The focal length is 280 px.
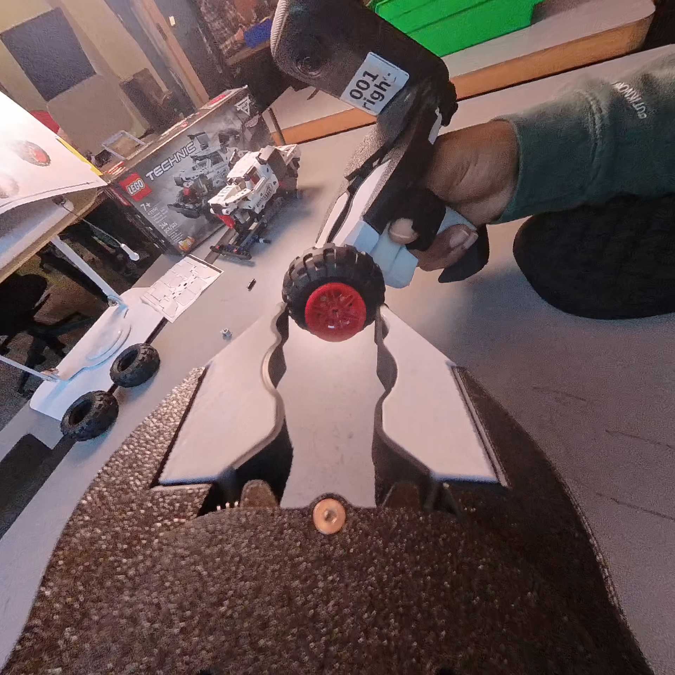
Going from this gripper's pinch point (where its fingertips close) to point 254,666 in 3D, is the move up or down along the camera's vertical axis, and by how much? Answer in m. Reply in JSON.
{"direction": "down", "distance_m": 0.057}

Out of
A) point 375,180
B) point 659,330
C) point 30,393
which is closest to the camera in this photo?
point 375,180

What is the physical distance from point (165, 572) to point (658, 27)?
745 mm

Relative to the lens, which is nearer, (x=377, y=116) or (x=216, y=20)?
(x=377, y=116)

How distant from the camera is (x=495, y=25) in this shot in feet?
1.570

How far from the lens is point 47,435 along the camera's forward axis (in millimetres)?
354

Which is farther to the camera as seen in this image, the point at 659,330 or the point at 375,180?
the point at 659,330

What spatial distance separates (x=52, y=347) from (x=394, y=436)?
8.053 ft

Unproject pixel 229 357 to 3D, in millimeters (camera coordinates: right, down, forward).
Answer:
(-37, 7, 98)

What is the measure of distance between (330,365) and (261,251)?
25.1cm

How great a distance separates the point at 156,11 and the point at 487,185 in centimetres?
525.4

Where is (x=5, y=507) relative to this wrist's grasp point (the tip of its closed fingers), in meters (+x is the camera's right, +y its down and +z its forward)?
(-0.360, 0.199, 0.154)

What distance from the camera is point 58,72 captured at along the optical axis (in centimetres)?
126.7

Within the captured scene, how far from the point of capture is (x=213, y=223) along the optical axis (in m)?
0.513

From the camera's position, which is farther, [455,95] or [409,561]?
[455,95]

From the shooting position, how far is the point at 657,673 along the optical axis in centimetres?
11.6

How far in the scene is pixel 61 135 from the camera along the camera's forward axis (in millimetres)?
1561

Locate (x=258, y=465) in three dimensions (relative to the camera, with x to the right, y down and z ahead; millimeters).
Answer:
(-19, 30, 67)

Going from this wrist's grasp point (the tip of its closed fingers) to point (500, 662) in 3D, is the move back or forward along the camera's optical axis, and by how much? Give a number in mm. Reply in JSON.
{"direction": "back", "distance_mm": 115}

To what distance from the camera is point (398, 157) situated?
0.501 feet

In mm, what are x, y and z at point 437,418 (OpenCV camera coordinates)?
(27, 22, 76)

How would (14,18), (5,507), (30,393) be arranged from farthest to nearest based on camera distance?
(14,18) → (30,393) → (5,507)

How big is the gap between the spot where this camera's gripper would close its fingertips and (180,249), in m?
0.467

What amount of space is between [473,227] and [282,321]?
0.172 metres

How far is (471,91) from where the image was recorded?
18.20 inches

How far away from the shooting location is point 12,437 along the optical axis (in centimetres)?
37.9

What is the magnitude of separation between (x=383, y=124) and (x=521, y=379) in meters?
0.198
